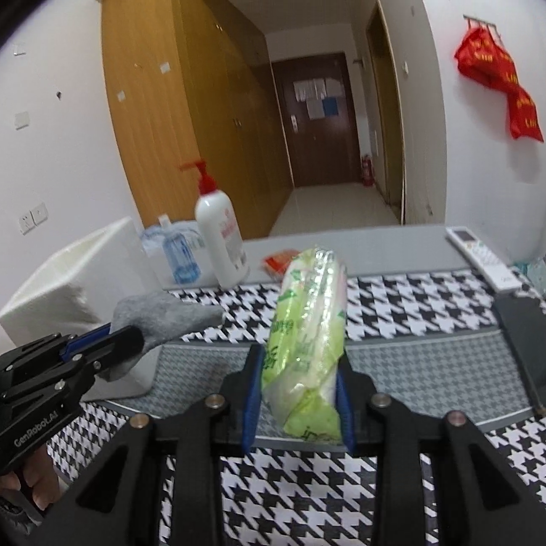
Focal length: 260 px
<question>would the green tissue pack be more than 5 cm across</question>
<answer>no</answer>
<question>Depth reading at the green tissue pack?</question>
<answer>Roughly 10.2 cm.</answer>
